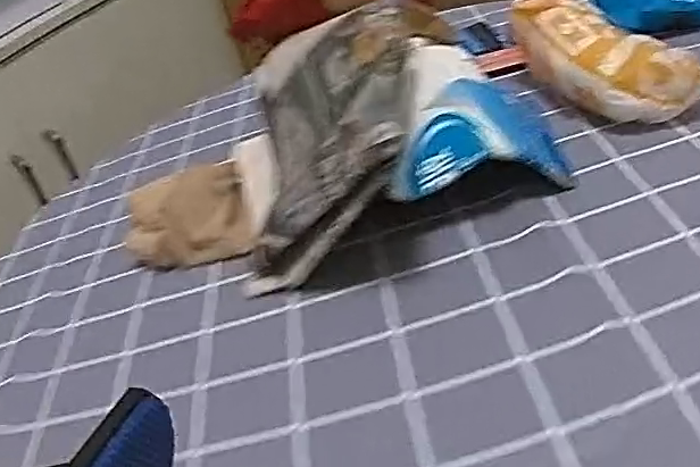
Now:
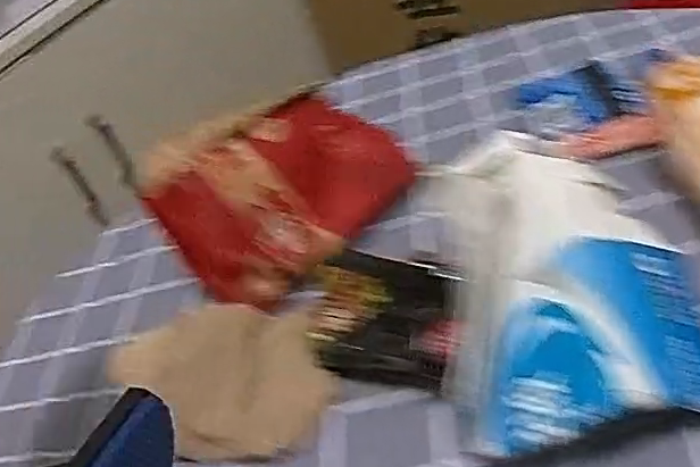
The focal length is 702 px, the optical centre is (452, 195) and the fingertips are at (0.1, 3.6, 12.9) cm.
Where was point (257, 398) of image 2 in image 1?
[238, 219]
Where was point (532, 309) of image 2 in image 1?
[431, 122]
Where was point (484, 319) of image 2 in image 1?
[401, 139]
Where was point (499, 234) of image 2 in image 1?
[408, 89]
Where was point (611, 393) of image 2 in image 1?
[482, 147]
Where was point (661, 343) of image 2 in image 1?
[518, 128]
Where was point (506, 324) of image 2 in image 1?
[415, 138]
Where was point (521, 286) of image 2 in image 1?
[423, 113]
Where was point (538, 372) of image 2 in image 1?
[436, 151]
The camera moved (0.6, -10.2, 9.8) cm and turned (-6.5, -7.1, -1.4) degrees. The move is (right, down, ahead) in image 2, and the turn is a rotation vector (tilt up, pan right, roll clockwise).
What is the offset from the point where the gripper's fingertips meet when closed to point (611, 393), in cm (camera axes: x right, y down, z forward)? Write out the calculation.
In image 1: (482, 147)
Lens distortion: small
Without the rotation = (482, 147) rotated by (6.5, 7.1, 1.4) degrees = (573, 67)
Disparity in y = 67 - 393 = -326 px
Pixels from centre = 67 - 195 = -128 px
Depth = (focal length · move down - pixels from centre · move ahead) / disparity = (702 · (-10.2) - (-128) · 9.8) / (-326) = (-7160.4 - (-1254.4)) / (-326) = -5906 / (-326) = 18.1 cm
Right of the camera ≈ 4.3 cm
Down from the camera ≈ 5.4 cm
Offset = (right, down, depth) - fingertips = (4.3, 5.4, 18.1) - (0.1, 3.6, 12.9) = (4.2, 1.8, 5.2) cm
Would the fingertips close on that exact spot? no
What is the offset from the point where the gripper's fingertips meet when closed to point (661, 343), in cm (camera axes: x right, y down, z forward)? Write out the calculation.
In image 1: (518, 128)
Lens distortion: small
Without the rotation = (518, 128) rotated by (6.5, 7.1, 1.4) degrees = (612, 47)
Disparity in y = 47 - 343 = -296 px
Pixels from centre = 47 - 195 = -148 px
Depth = (focal length · move down - pixels from centre · move ahead) / disparity = (702 · (-10.2) - (-148) · 9.8) / (-296) = (-7160.4 - (-1450.4)) / (-296) = -5710 / (-296) = 19.3 cm
Right of the camera ≈ 6.0 cm
Down from the camera ≈ 4.3 cm
Offset = (right, down, depth) - fingertips = (6.0, 4.3, 19.3) - (0.1, 3.6, 12.9) = (5.9, 0.7, 6.4) cm
Would the fingertips close on that exact spot? no
